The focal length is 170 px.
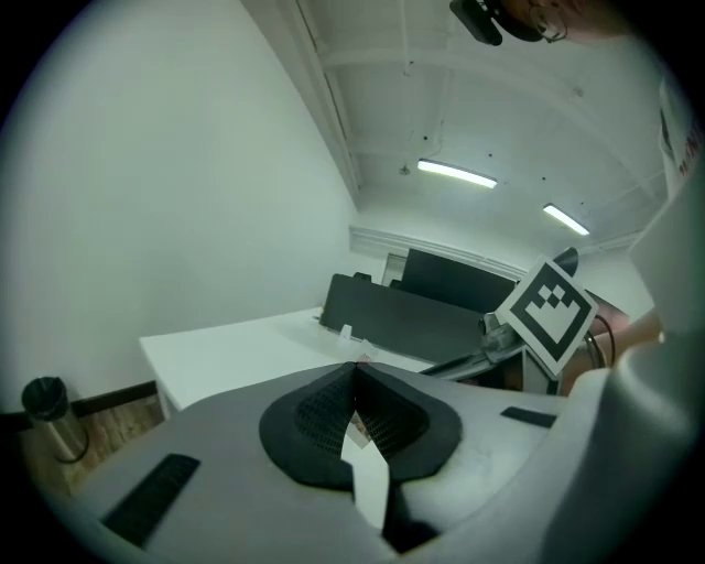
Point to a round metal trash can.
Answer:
(49, 415)

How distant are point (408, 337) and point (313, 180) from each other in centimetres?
195.8

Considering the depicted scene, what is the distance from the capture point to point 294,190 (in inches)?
59.62

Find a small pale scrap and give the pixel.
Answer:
(361, 350)

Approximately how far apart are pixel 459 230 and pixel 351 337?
11.418 feet

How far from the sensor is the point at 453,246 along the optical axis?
9.443 feet

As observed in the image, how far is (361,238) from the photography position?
3.699 m

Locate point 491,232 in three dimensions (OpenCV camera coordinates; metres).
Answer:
(2.912, -1.008, 2.847)

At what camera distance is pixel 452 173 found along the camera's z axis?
6.421ft

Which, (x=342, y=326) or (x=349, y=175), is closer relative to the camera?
(x=342, y=326)

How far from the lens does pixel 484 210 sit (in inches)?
114.66

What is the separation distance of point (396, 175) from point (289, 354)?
149.60 inches

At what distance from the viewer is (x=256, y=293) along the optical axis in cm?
136.4

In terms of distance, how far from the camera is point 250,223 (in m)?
1.134

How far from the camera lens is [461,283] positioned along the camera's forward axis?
0.724 metres

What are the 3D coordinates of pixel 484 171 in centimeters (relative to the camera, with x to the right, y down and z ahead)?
(224.9, -189.4, 211.8)

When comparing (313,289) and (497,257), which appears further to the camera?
(497,257)

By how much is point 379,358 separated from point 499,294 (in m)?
0.692

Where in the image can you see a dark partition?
(424, 317)

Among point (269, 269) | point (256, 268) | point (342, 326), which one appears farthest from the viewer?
point (269, 269)
